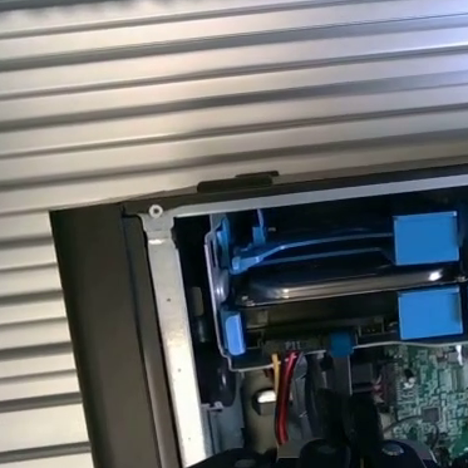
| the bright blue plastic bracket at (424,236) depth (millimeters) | 202 |
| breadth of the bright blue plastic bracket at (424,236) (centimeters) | 2.7 |
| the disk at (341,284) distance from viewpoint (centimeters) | 21.2 |
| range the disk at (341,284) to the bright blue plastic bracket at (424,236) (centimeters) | 4.0 |
